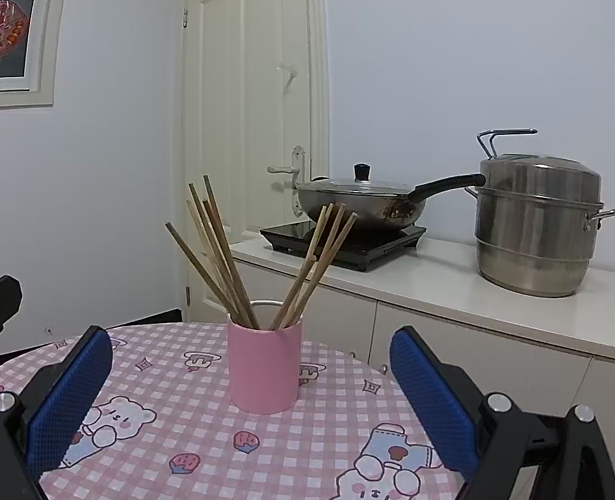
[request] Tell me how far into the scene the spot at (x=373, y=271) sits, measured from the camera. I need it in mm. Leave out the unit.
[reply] 668
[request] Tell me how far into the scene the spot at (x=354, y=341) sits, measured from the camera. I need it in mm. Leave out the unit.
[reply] 617
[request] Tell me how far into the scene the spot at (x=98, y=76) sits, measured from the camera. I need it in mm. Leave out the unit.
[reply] 1312
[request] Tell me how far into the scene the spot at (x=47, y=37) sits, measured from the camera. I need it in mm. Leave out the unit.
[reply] 1055
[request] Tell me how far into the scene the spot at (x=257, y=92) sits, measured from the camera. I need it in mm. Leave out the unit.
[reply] 1306
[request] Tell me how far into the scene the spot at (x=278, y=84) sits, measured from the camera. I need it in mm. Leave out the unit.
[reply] 1232
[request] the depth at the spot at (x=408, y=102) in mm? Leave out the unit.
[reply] 947
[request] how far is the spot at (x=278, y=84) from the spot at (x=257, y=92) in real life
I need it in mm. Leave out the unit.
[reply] 116
